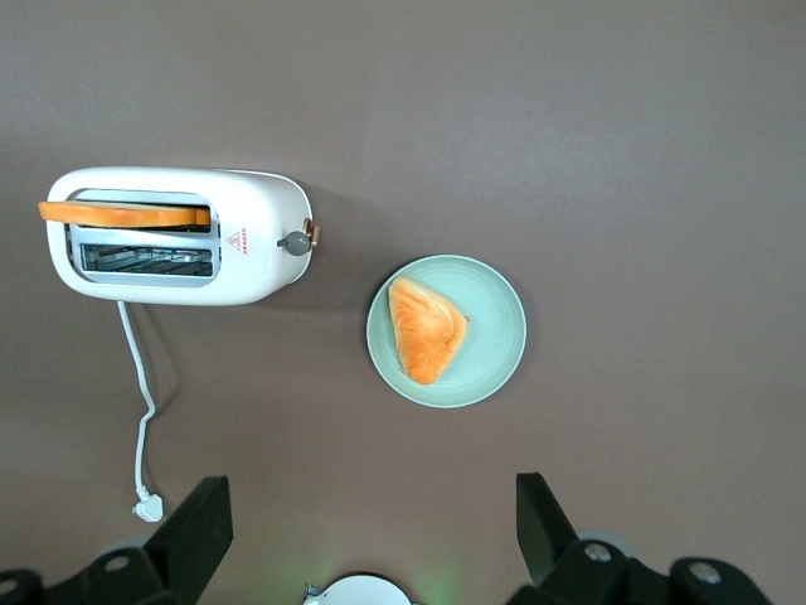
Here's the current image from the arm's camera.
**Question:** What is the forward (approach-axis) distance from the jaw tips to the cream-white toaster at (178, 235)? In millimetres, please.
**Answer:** 315

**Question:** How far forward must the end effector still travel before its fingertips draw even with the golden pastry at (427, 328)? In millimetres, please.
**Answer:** 429

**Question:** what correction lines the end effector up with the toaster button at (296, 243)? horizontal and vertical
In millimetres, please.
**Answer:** left: 101 and up: 70

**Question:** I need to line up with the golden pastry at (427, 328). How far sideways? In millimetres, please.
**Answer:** right: 31

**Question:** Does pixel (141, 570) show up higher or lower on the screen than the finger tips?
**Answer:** lower

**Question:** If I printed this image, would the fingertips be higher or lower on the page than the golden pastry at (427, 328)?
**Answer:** lower

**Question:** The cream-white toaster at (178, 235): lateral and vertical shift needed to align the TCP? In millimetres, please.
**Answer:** left: 210 and up: 79

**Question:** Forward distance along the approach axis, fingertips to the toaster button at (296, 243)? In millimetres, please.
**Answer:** 330

